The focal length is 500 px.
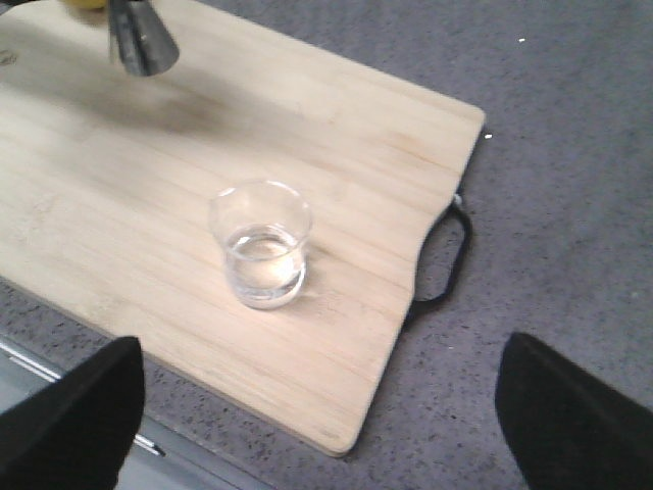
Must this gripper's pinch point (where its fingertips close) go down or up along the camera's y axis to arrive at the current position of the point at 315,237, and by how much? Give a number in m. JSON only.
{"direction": "up", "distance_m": 0.030}

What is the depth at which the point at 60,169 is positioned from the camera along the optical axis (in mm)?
331

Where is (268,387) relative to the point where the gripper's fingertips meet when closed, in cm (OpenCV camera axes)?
(-3.2, 4.7, 14.2)

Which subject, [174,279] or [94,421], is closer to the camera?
[94,421]

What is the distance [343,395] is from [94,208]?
0.193m

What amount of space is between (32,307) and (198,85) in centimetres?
19.4

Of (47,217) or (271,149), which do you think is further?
(271,149)

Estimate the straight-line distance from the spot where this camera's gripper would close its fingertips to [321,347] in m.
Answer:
0.160

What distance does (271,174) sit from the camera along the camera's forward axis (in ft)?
1.115

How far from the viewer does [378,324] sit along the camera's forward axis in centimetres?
28.6

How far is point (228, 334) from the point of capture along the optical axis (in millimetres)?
275

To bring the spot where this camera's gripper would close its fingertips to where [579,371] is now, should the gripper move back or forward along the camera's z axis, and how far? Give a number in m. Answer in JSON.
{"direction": "back", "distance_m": 0.021}

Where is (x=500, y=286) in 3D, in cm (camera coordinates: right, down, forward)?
(11.1, 3.4, 32.6)

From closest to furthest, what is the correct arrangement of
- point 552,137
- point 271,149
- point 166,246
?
1. point 166,246
2. point 271,149
3. point 552,137

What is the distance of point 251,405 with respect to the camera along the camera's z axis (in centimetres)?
25.3

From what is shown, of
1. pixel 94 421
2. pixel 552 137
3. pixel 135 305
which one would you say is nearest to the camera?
pixel 94 421

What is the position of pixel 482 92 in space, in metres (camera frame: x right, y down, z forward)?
(0.130, -0.121, 0.429)

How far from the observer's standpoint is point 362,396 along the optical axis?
0.860 feet

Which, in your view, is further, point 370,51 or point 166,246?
point 370,51

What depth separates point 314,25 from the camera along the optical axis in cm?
45.9

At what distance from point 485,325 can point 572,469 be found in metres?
0.226

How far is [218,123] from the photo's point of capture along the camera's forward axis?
36.2 cm

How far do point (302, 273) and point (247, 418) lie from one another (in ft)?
0.276

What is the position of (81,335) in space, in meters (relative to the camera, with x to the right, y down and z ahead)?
(-0.140, 0.057, 0.284)

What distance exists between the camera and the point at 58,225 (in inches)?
12.14

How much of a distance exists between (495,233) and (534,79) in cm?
17.9

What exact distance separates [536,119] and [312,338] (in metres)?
0.273
